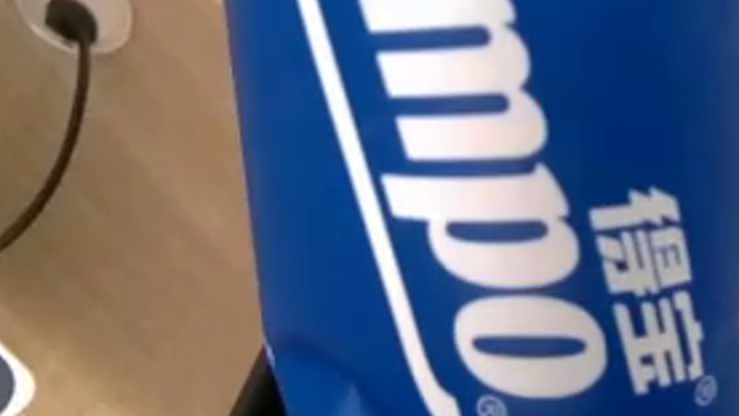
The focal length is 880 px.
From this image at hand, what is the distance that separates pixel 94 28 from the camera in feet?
1.394

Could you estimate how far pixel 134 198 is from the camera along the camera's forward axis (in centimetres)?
39.8

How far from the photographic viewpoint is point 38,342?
13.58 inches

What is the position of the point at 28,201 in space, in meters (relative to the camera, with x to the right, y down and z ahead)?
(-0.136, -0.002, 0.367)

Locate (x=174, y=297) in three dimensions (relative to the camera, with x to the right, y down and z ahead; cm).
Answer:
(-8.4, 4.0, 39.0)

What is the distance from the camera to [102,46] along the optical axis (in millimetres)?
424

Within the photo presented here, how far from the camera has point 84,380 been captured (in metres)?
0.351

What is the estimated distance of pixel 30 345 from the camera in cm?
34.2

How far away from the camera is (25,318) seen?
1.130 ft

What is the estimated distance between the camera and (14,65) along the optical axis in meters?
0.390

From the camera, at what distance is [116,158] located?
402mm

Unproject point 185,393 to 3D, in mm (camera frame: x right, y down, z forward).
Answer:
(-77, 79, 377)
